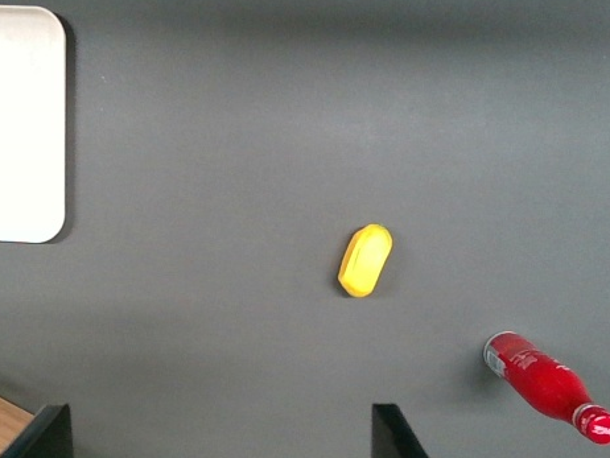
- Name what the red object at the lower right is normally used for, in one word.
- drinking
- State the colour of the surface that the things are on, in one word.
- grey
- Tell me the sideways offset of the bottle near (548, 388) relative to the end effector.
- 289 millimetres to the right
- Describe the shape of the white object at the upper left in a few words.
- rectangle with rounded corners
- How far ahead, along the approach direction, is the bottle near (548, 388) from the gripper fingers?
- Approx. 304 millimetres
